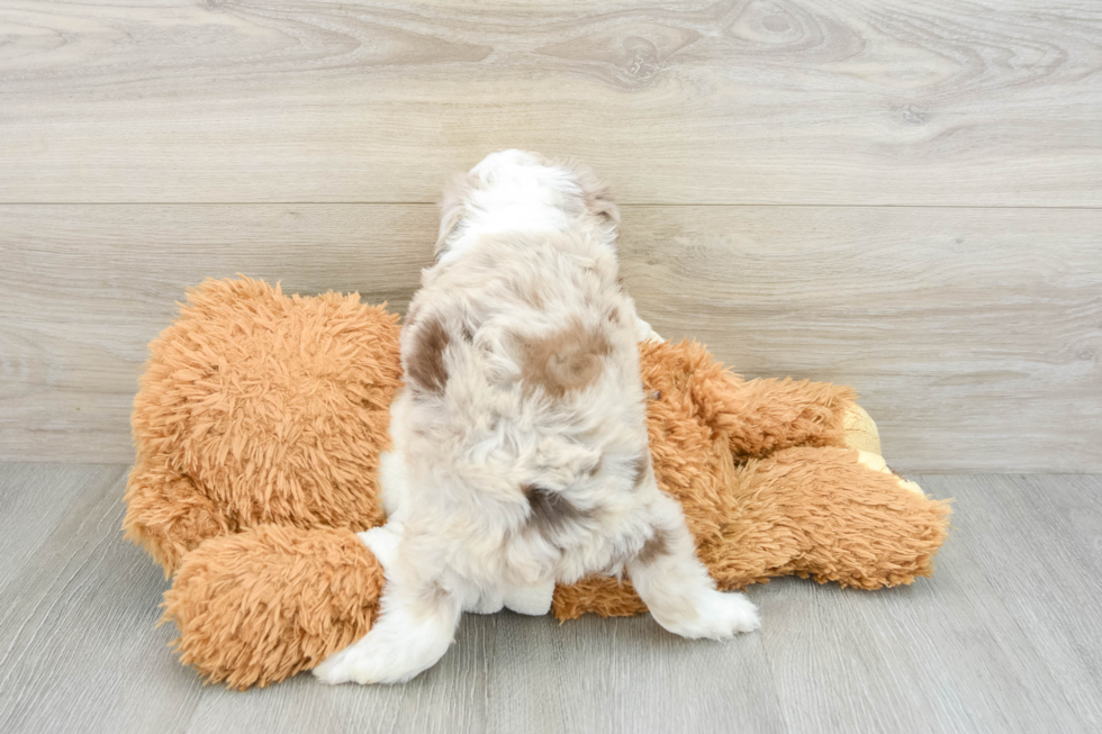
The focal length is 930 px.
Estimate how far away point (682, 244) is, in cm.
60.6
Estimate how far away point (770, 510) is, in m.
0.565
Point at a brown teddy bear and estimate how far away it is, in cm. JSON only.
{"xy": [321, 441], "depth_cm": 51.9}
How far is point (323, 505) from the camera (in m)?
0.523
